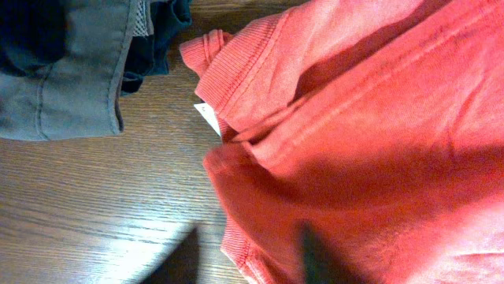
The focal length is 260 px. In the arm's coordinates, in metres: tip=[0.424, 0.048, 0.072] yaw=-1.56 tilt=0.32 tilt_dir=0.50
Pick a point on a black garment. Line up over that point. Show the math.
Black garment: at (32, 18)
Spot straight below the gripper: (266, 181)
Gap right in the image ≈ -0.093 m
Gap up in the image ≈ 0.082 m
Image right, in the arm's axes = (cos(yaw), sin(yaw)) = (cos(-1.56), sin(-1.56)) = (0.011, -1.000)
Image up, in the arm's axes = (-sin(yaw), cos(yaw)) = (1.000, 0.011)
Move = gap right * image right + gap up * image up = -0.093 * (0.011, -1.000) + 0.082 * (1.000, 0.011) = (0.081, 0.094) m
Goal = tip + move = (0.424, 0.048) + (0.081, 0.094) = (0.505, 0.142) m
Distance to move = sqrt(0.081^2 + 0.094^2) = 0.124 m
Already lined up (within 0.02 m)? 0.124 >= 0.02, so no
